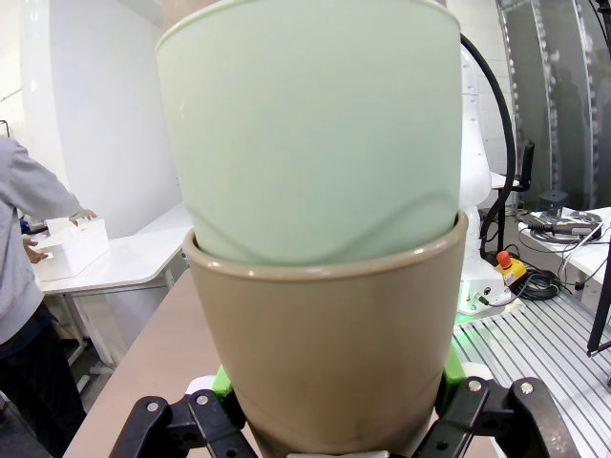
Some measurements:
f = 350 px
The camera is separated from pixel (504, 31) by 300.6 cm.
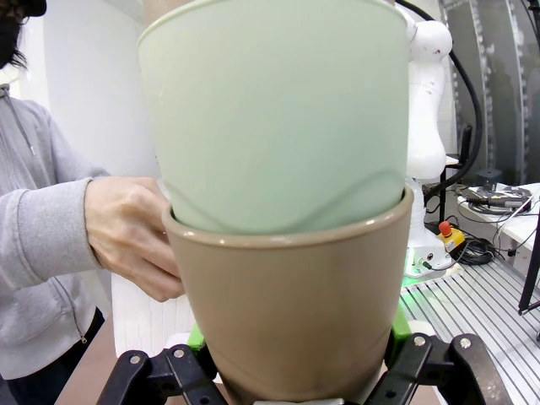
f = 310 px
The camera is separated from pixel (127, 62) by 265.1 cm.
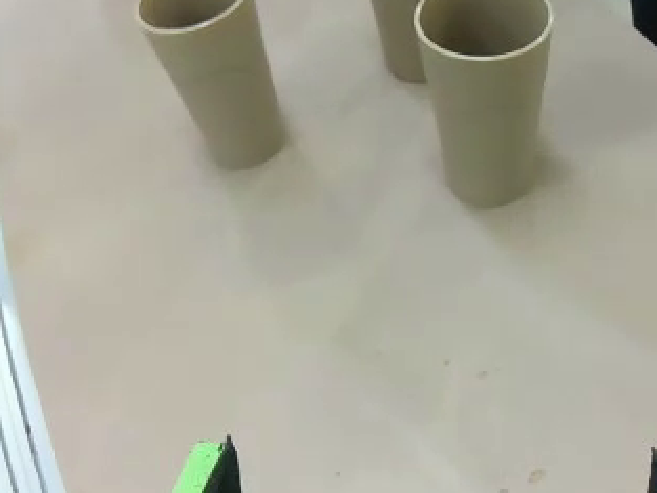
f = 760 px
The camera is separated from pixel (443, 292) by 52.4 cm.
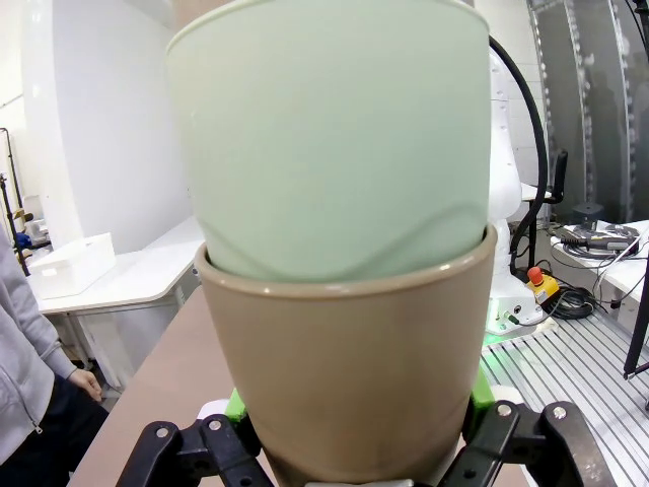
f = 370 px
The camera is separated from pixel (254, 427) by 9.7 cm.
